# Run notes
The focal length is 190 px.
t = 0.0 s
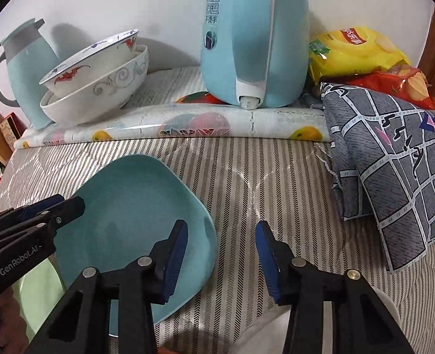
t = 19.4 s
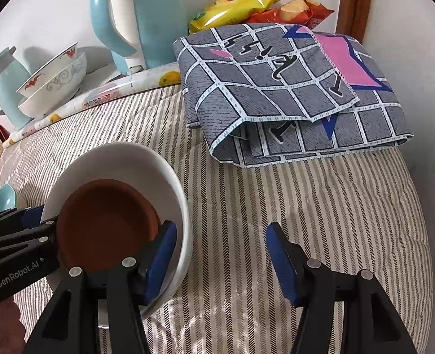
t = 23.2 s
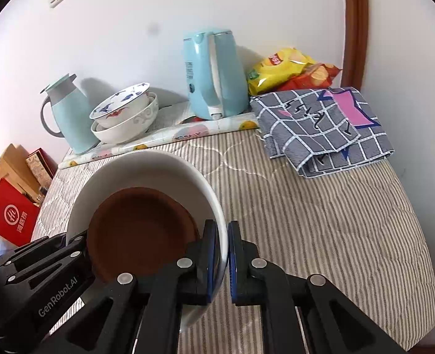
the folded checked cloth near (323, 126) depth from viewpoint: 31.3 cm
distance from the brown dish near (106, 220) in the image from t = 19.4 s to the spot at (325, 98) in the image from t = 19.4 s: 22.1 cm
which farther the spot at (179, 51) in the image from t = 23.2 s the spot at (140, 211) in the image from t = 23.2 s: The spot at (179, 51) in the image from t = 23.2 s
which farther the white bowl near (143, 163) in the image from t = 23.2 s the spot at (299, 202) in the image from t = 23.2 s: The spot at (299, 202) in the image from t = 23.2 s
